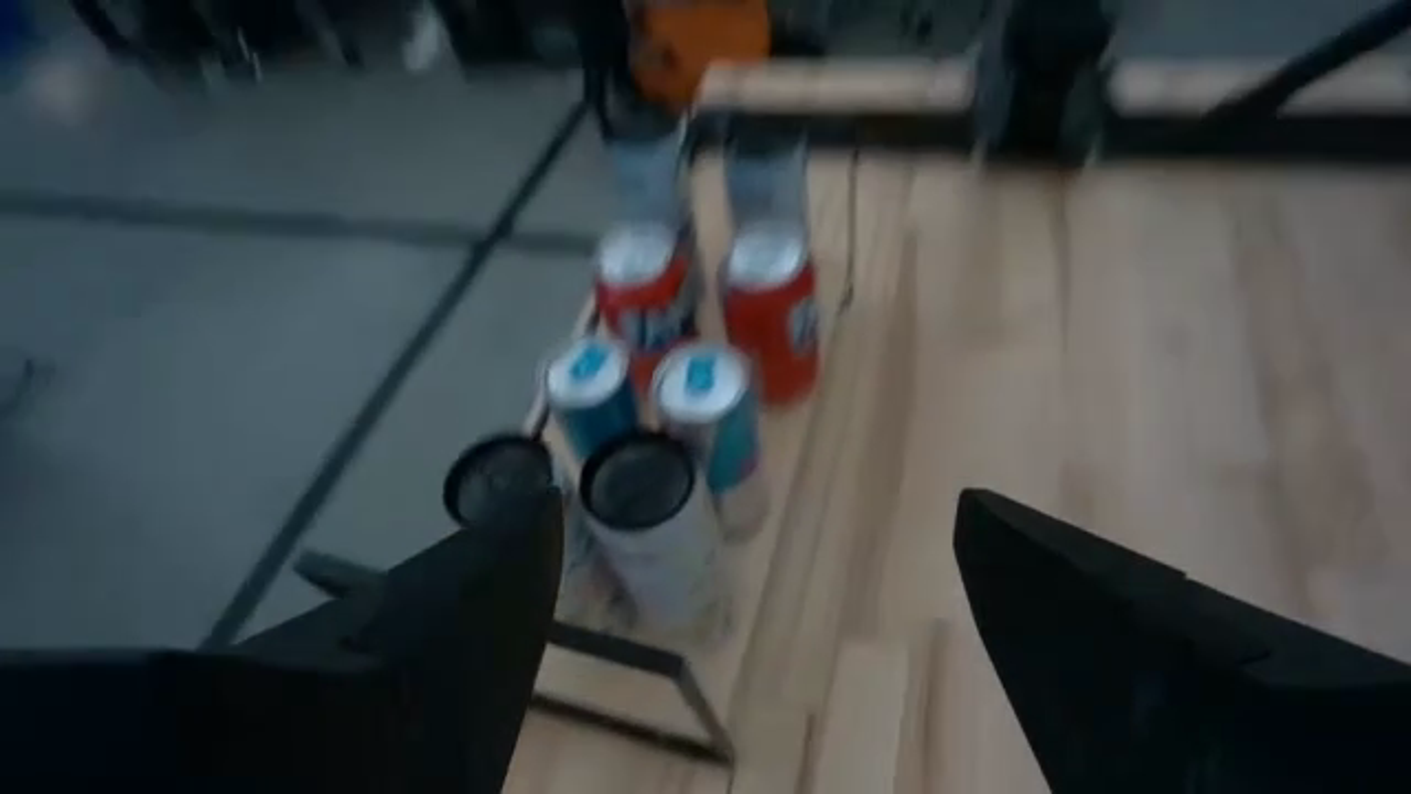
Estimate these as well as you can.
Q1. The white can @ (644, 495) is how far from the camera? Tell me briefly.
A1. Close to 12.3 in.

Q2. In the real world, how wide is the white can @ (644, 495)? Tell me briefly.
A2. 2.1 in wide.

Q3. How much distance separates the camera from the canned beverage @ (708, 409)? Tell me briefly.
A3. Approximately 14.4 in.

Q4. What's the range from the camera to the blue-tabbed can @ (589, 398)? Tell me briefly.
A4. Maybe 15.2 in.

